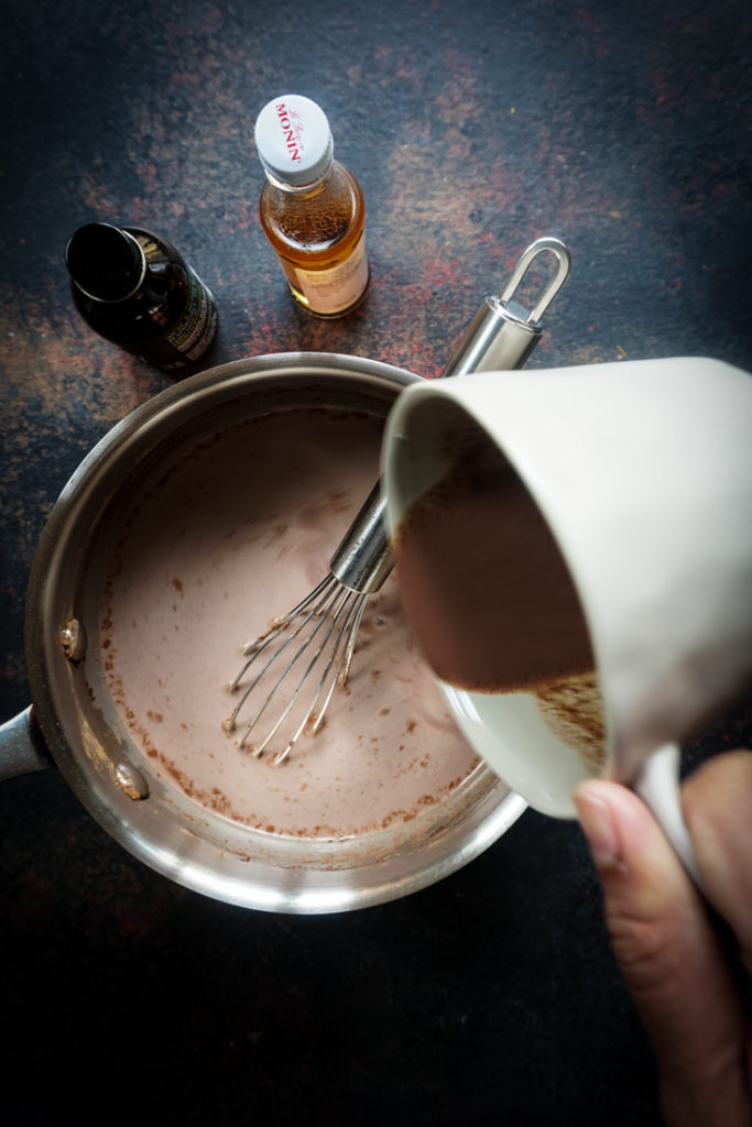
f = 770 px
* **the pink hot chocolate liquid seen at [232, 597] width:** 156 millimetres.
* **the white bottle cap seen at [294, 140] physical width:** 26 millimetres.
* **depth of the dark glass bottle seen at [140, 294]:** 257 millimetres.
* **the dark bottle cap seen at [105, 262] width estimate:** 26 millimetres.
